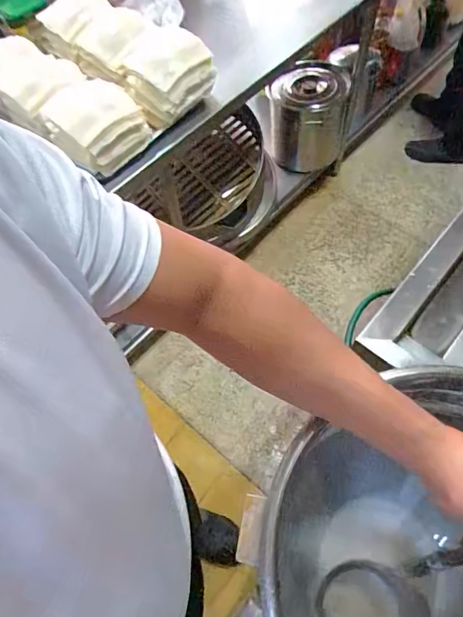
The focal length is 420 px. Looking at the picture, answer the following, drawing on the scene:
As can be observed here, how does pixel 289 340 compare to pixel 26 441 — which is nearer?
pixel 26 441

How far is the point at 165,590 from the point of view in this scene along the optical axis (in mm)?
359

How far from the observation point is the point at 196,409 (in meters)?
1.490

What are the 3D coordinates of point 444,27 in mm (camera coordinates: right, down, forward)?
(1139, -1502, 2234)

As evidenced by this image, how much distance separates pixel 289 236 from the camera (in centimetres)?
189.8

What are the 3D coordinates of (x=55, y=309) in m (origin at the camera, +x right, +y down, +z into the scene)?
(-0.099, 0.000, 0.236)

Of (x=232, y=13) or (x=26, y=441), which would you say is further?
(x=232, y=13)

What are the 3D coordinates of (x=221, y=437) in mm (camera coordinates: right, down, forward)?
(-35, 441, 1455)

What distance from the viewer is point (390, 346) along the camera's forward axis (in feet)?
2.445

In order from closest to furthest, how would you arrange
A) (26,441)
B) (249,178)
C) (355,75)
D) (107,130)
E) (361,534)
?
(26,441), (361,534), (107,130), (249,178), (355,75)

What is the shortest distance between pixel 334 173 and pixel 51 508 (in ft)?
6.987

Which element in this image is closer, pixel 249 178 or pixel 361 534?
pixel 361 534

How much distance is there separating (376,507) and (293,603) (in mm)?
172

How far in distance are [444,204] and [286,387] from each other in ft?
6.245

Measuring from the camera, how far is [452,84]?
6.292ft

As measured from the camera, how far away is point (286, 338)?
36.7cm

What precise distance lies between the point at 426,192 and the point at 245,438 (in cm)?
141.3

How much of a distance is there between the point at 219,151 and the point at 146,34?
0.446m

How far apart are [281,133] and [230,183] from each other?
16.52 inches

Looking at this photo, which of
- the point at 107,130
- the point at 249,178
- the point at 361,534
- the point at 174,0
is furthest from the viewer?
the point at 249,178

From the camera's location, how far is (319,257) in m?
1.850

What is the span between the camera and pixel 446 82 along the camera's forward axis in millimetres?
1942

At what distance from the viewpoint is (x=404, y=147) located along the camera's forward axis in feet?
6.819
